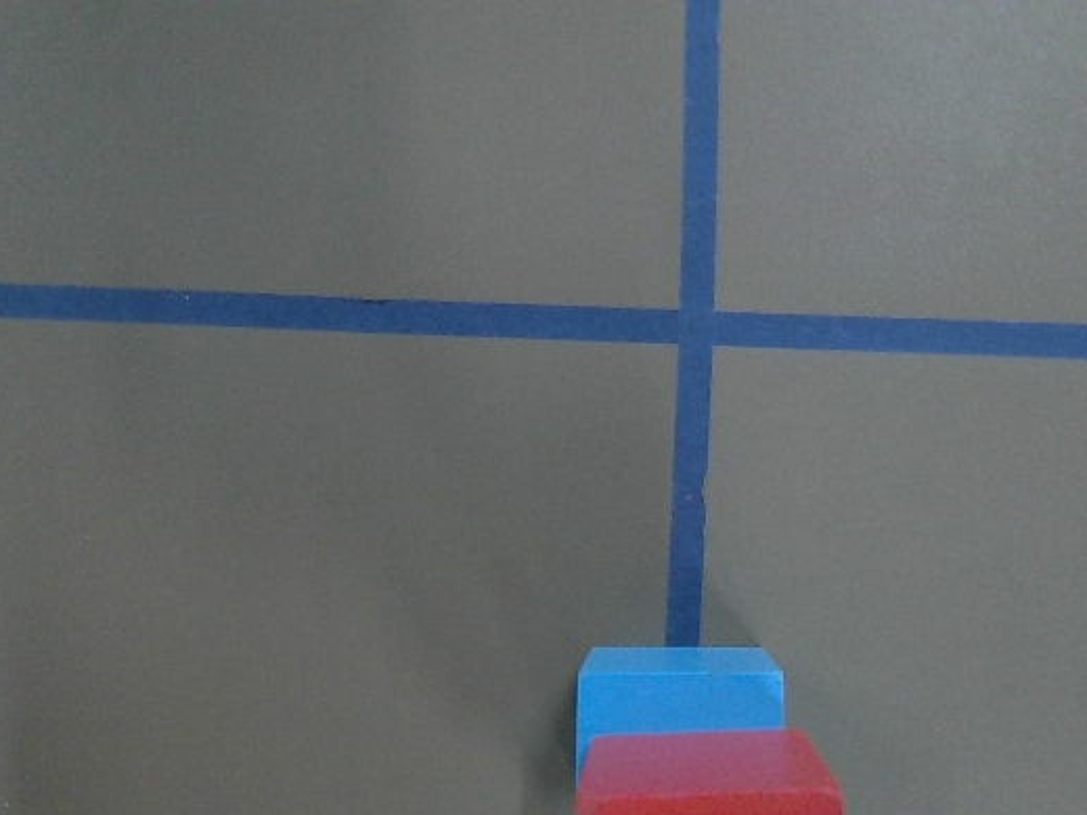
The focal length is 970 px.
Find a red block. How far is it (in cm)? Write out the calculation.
Position in the image: (729, 786)
Endpoints: (578, 793), (837, 783)
Apparent span = sqrt((837 - 578)^2 + (793 - 783)^2) = 259 px
Physical span: about 5.0 cm
Depth = focal length * physical span / apparent span = 970 * 5.0 / 259 = 18.7 cm
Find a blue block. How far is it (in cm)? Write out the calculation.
Position in the image: (635, 690)
Endpoints: (579, 710), (784, 710)
Apparent span = 784 - 579 = 205 px
Physical span: about 4.7 cm
Depth = focal length * physical span / apparent span = 970 * 4.7 / 205 = 22.2 cm
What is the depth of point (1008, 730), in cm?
27.6
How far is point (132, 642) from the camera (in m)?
0.279
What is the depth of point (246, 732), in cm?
27.8
